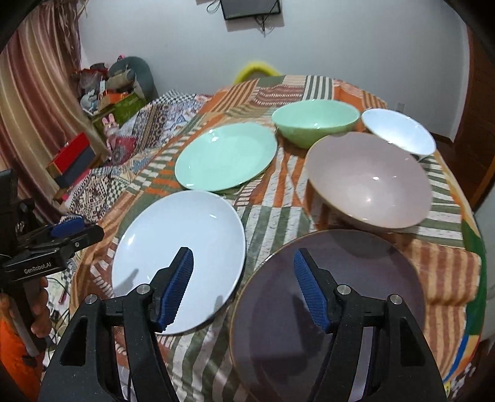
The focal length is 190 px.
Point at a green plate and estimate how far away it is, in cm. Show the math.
Location: (226, 156)
Edge pixels: (174, 173), (276, 141)
Size in pixels = √((276 − 174)² + (173 − 141)²) = 107 px
Actual size ≈ 18.1 cm
Distance from the camera = focal length × actual size / size in pixels = 190 × 18.1 / 107 = 32.1 cm
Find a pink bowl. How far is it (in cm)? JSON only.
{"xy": [368, 179], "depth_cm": 20.8}
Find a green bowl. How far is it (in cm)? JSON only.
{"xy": [314, 121], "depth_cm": 30.6}
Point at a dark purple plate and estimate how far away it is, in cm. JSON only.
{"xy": [278, 314], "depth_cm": 14.6}
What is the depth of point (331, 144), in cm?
21.6
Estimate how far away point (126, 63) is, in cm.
107.2
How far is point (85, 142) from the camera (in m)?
0.764
